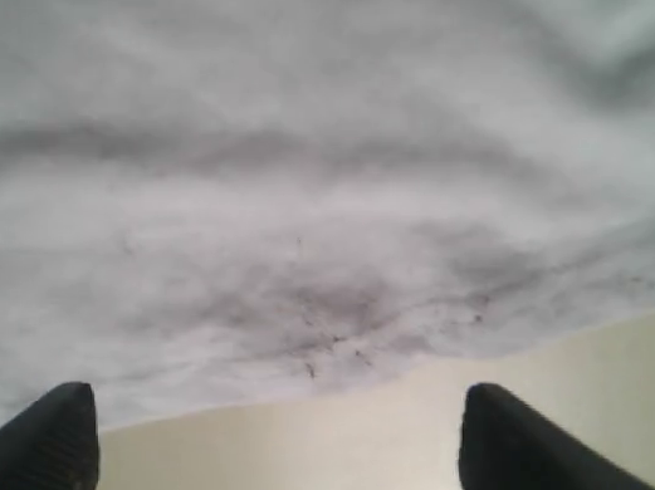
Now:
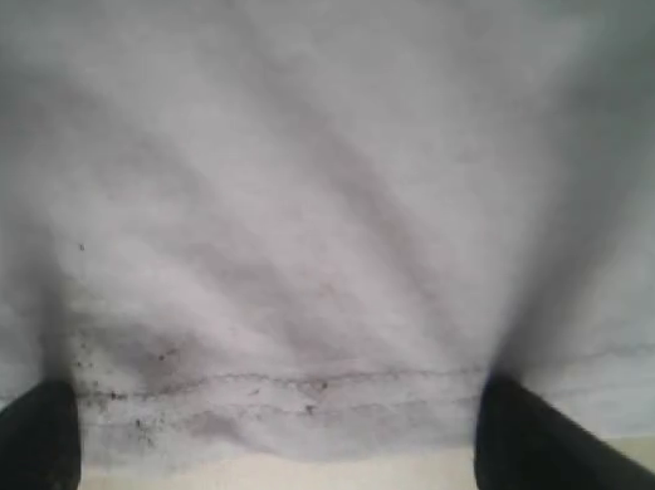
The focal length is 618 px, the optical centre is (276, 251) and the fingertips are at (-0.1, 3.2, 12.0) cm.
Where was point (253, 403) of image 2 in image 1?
[436, 322]
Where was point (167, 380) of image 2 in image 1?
[372, 319]
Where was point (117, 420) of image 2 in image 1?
[342, 355]
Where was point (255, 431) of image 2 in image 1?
[442, 341]
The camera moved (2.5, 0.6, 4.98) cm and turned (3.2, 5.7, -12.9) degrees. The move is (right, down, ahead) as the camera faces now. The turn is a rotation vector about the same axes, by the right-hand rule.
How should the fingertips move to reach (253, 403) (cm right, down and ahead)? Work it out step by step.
In image 1: (436, 322)
Lens distortion: small
Corrected for the turn = (436, 322) rotated by (-3.2, -5.7, 12.9) degrees = (350, 382)
Parallax in x = 350 - 253 = 97 px
Pixels from centre = 350 - 276 = 74 px
Depth = (focal length * move right - pixels from centre * move ahead) / parallax = (618 * 2.5 - 74 * 4.98) / 97 = (1545 - 368.52) / 97 = 1176.48 / 97 = 12.1 cm
Right of the camera = (x - centre x) * depth / focal length = (253 - 276) * 12.1 / 618 = -0.5 cm
Down from the camera = (y - centre y) * depth / focal length = (403 - 251) * 12.1 / 618 = 3.0 cm
Offset = (right, down, depth) - fingertips = (-0.5, 3.0, 12.1) - (-0.1, 3.2, 12.0) = (-0.4, -0.2, 0.1) cm
Between the fingers? yes
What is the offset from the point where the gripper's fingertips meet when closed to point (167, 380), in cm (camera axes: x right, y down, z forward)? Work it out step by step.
In image 1: (372, 319)
Lens distortion: small
Corrected for the turn = (372, 319) rotated by (-3.2, -5.7, 12.9) degrees = (289, 366)
Parallax in x = 289 - 167 = 122 px
Pixels from centre = 289 - 276 = 13 px
Depth = (focal length * move right - pixels from centre * move ahead) / parallax = (618 * 2.5 - 13 * 4.98) / 122 = (1545 - 64.74) / 122 = 1480.26 / 122 = 12.1 cm
Right of the camera = (x - centre x) * depth / focal length = (167 - 276) * 12.1 / 618 = -2.1 cm
Down from the camera = (y - centre y) * depth / focal length = (380 - 251) * 12.1 / 618 = 2.5 cm
Offset = (right, down, depth) - fingertips = (-2.1, 2.5, 12.1) - (-0.1, 3.2, 12.0) = (-2.0, -0.7, 0.1) cm
Between the fingers? maybe
